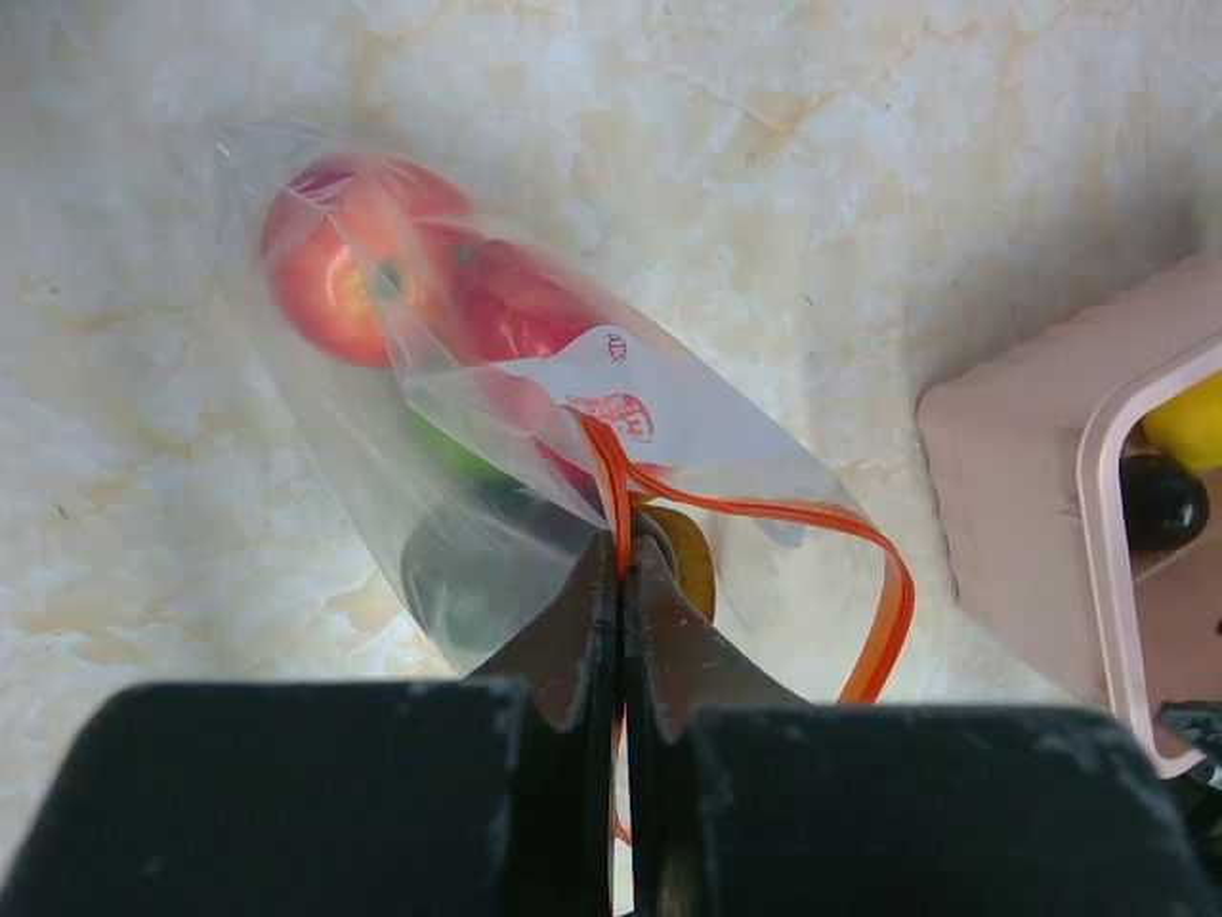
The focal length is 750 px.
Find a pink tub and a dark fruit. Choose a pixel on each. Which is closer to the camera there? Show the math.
Pink tub: at (1024, 434), depth ≈ 34.6 cm
Dark fruit: at (1165, 497), depth ≈ 45.7 cm
Depths: 34.6 < 45.7
Answer: pink tub
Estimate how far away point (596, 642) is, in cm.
9.3
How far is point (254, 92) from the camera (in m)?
0.30
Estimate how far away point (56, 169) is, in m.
0.29
